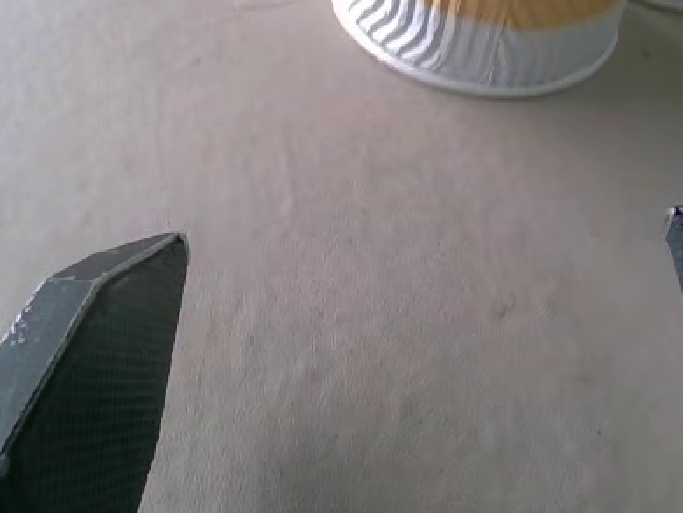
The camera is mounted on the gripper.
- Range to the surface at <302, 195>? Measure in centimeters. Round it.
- 13 centimeters
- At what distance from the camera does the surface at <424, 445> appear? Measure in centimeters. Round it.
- 11 centimeters
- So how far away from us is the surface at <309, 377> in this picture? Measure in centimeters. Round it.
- 11 centimeters
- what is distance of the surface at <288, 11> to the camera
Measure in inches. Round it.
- 7 inches
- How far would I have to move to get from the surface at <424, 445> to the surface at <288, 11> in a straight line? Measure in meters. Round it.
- 0.11 meters
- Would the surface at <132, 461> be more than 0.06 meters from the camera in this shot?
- Yes
